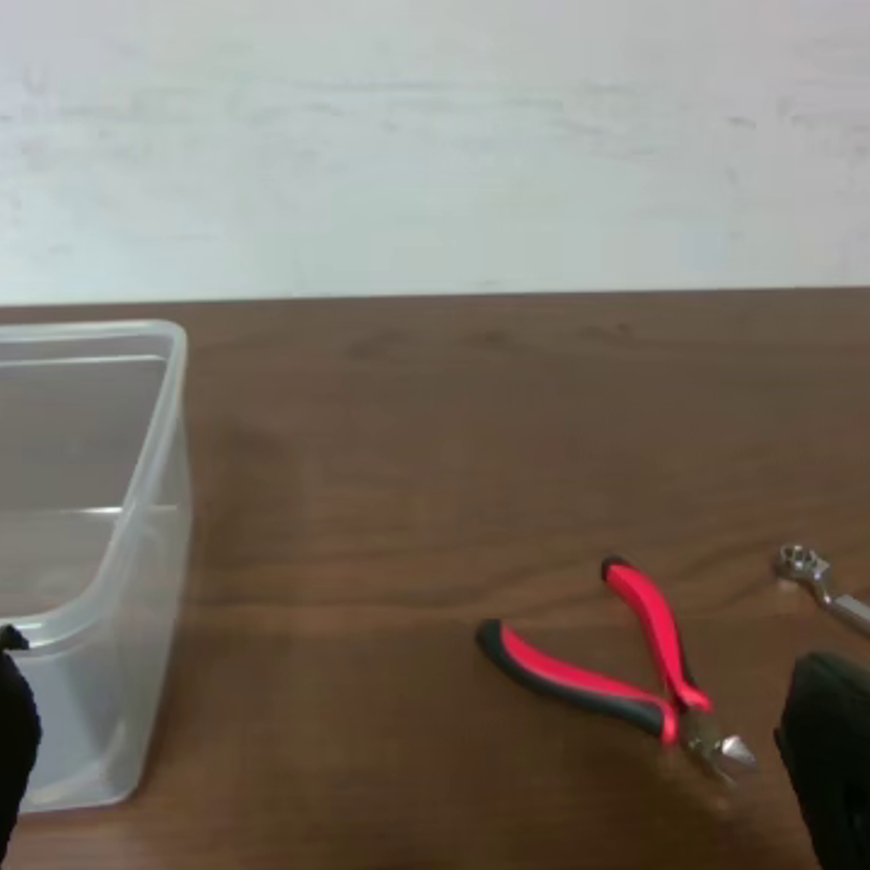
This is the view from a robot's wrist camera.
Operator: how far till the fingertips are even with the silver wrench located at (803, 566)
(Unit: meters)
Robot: 0.223 m
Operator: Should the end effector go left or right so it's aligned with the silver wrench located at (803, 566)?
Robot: Right
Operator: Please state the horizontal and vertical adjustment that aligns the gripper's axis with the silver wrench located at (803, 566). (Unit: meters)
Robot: 0.179 m to the right, 0.129 m down
